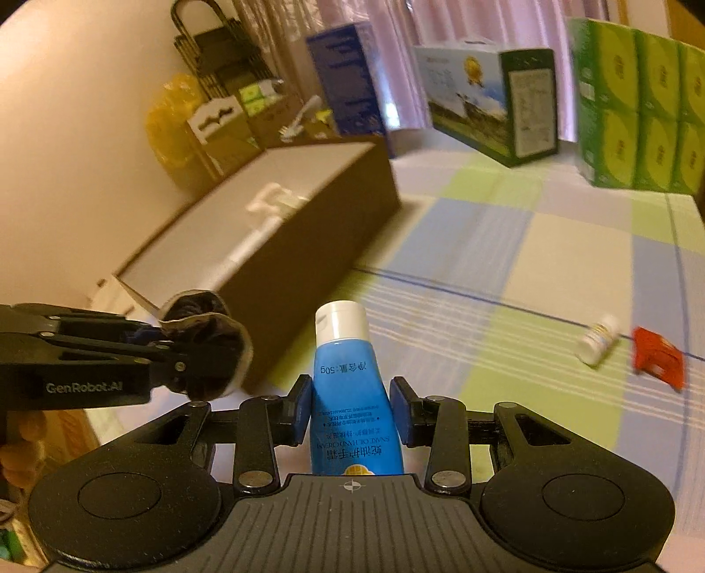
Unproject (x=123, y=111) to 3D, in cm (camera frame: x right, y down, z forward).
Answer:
(-110.8, -93.6, 110.8)

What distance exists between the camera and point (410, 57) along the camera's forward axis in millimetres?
1146

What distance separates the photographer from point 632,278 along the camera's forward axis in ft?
0.857

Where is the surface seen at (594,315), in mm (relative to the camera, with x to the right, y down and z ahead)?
(231, 11, 254)

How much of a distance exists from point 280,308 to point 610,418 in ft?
1.027

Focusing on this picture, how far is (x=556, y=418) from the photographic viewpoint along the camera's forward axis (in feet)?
0.691

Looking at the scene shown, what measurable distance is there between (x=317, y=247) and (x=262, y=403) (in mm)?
259

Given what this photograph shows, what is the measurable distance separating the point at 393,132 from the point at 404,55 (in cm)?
94.6

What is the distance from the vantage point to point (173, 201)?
1.502 metres

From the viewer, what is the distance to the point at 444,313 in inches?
12.37

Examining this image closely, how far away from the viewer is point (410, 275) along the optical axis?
36.1 centimetres

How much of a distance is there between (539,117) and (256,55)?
5.876 feet

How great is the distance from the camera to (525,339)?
267 mm

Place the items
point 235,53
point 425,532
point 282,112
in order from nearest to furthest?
point 425,532, point 282,112, point 235,53

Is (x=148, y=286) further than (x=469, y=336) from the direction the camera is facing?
Yes

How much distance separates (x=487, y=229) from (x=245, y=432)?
0.378 meters

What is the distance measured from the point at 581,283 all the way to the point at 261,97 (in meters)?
1.434

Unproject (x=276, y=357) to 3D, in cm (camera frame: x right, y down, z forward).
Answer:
(-7.6, 5.4, 32.9)

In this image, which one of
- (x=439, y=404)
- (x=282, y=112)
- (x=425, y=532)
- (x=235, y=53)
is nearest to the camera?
(x=425, y=532)

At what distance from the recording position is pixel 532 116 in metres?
0.392

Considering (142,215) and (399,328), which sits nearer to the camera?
(399,328)

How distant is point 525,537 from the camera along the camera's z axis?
0.128 ft
